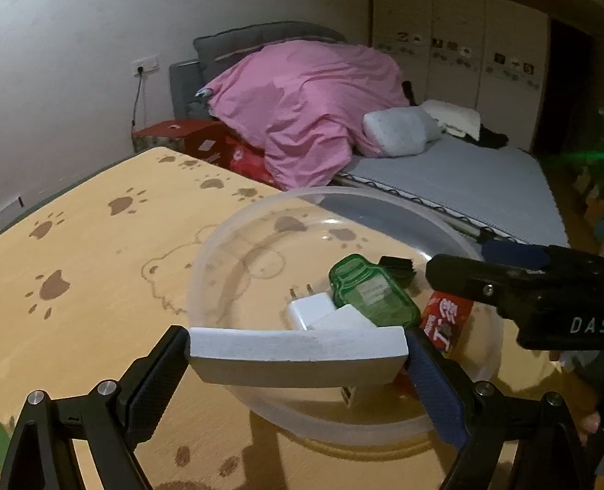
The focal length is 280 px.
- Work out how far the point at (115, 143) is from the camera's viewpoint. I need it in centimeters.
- 131.6 centimeters
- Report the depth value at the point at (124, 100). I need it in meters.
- 1.249 meters
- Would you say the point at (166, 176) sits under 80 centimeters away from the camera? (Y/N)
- Y
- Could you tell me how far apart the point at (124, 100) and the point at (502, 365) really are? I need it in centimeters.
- 185.3 centimeters
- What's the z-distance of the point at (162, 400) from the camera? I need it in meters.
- 0.077 meters
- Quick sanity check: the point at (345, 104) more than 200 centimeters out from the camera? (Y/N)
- N
